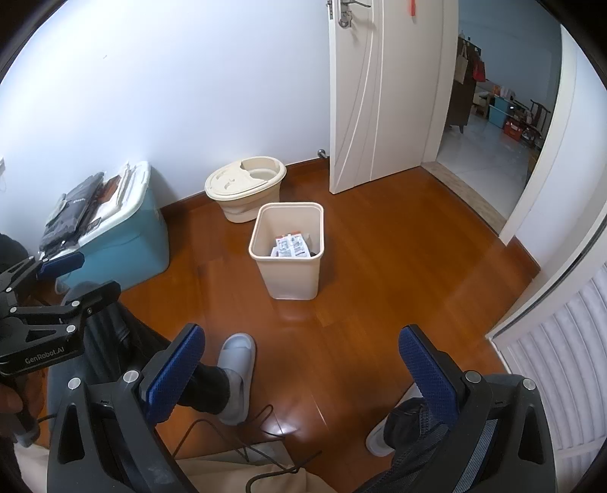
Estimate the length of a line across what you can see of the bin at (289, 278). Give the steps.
Physical size ~ 31.8 cm
Opposite edges: (286, 202), (286, 299)
Apparent size = 299 - 202 = 97 px
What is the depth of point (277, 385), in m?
0.616
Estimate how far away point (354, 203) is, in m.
1.114
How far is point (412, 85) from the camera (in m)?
0.848
